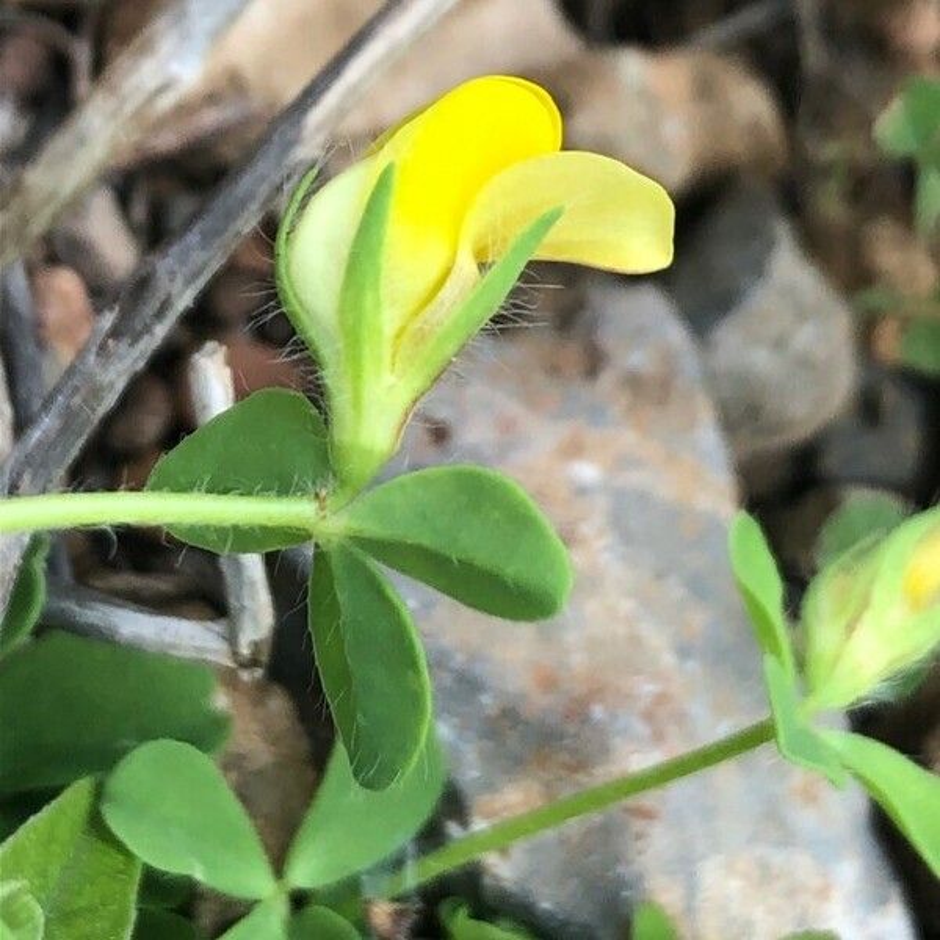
further back: pixel 583,451 or the green stem at 572,809: pixel 583,451
farther from lens, the green calyx at 367,331 or pixel 914,713: pixel 914,713
the flower standard petal at 455,176 z distance from camera: 7.3 cm
the dry twig at 234,566 depth estimate: 8.7 cm
estimated 3D distance, the gray rock at 763,325 to pixel 561,35: 1.8 cm
distance camera to pixel 122,676: 8.3 cm
distance from camera to the gray rock at 763,325: 11.4 cm
pixel 561,35 camera depth: 11.6 cm
